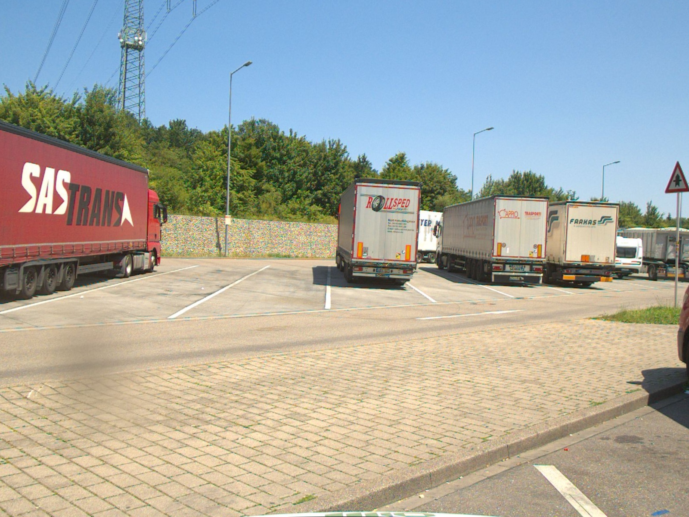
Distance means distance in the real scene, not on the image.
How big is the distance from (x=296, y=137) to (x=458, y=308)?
4423 centimetres

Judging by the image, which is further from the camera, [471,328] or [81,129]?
[81,129]

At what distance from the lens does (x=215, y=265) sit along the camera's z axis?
38.3 metres

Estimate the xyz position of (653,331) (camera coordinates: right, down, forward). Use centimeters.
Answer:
(583, 130, 1314)

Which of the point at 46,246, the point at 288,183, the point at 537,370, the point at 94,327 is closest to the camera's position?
the point at 537,370

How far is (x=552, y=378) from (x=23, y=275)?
1357 cm

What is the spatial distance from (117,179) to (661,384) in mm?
20052

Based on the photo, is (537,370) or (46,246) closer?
(537,370)

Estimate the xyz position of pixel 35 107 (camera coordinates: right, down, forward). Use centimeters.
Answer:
(-1921, -891, 4314)

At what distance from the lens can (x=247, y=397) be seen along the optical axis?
663 centimetres

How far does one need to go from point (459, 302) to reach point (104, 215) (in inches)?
470

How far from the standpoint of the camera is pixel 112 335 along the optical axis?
1196cm

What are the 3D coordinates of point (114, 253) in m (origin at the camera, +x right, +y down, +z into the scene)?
(-8.03, -0.18, 24.25)

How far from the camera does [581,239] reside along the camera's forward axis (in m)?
33.1

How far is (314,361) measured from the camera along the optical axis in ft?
28.7

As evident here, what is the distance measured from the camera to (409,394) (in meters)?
6.99

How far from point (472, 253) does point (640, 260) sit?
15129 mm

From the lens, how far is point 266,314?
16.9 m

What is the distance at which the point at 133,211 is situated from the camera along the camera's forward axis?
85.5ft

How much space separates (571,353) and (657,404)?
8.83 ft

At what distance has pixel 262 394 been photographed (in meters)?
6.74

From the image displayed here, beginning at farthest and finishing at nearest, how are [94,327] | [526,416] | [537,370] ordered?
[94,327] → [537,370] → [526,416]

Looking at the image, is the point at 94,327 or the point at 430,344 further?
the point at 94,327
